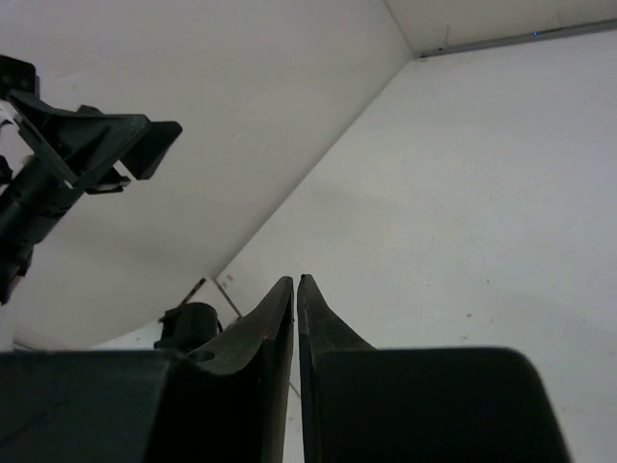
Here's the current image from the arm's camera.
- How much farther into the scene does the surface at (442, 43) lie than the surface at (309, 294)? Say it as you would aloud.
- seven hundred thirty-three millimetres
- Determine whether the surface at (252, 354) is located at a distance greater than 100 millimetres from the camera.
- no
- State how much farther from the camera the surface at (196, 242) is than the surface at (469, 201). Say it as you would aloud.
- two hundred ninety-four millimetres
- How far are the surface at (442, 43) and the surface at (252, 354) from each other? Say it as you would aloud.
- nine hundred fifty-two millimetres
- Along the viewing direction, how far away is the surface at (500, 126)? Say it as you would aloud.
- five hundred seventy-three millimetres
- Depth to the surface at (266, 438), please. Say it as you would aloud.
- sixty-five millimetres
